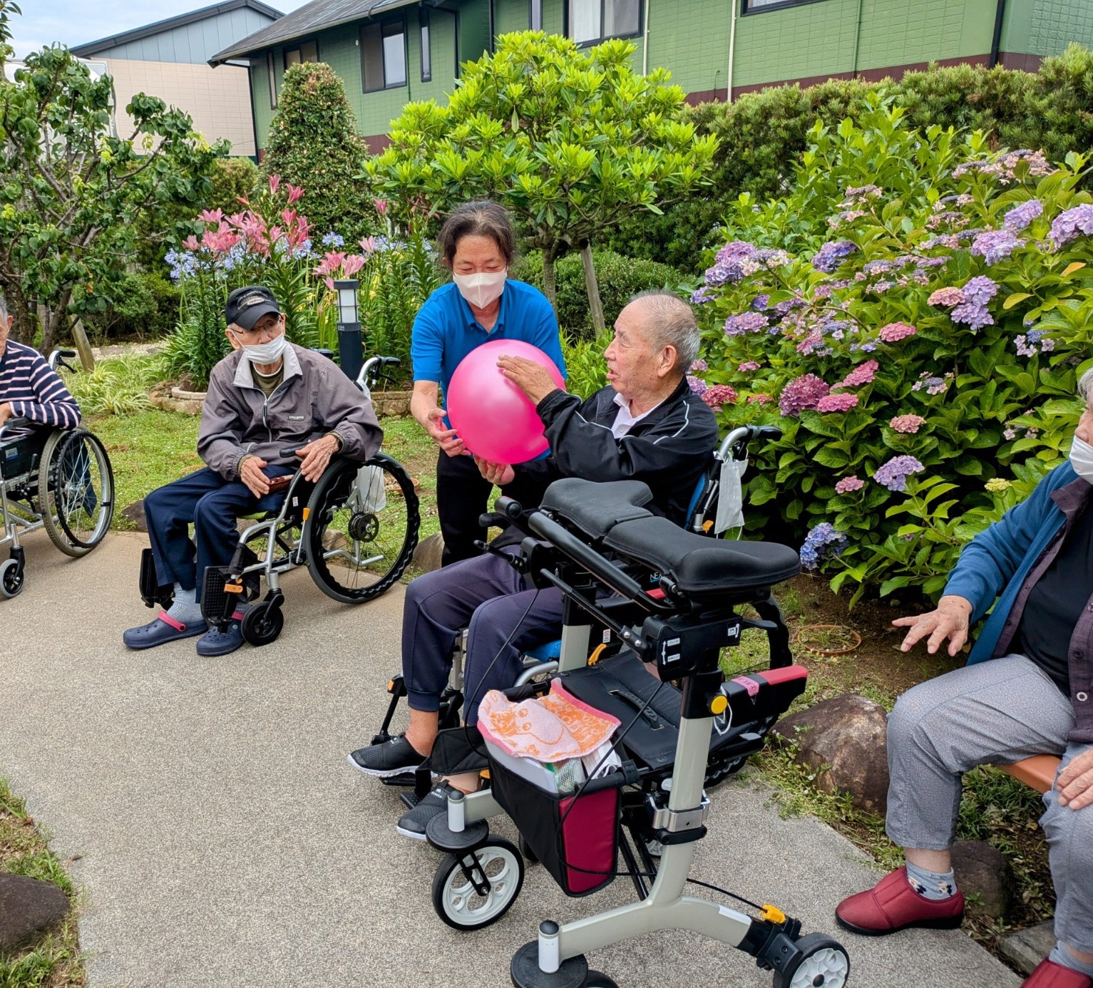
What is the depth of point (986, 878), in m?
2.127
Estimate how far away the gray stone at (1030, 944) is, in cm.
194.9
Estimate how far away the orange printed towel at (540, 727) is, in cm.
182.1
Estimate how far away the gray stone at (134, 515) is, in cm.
505.1
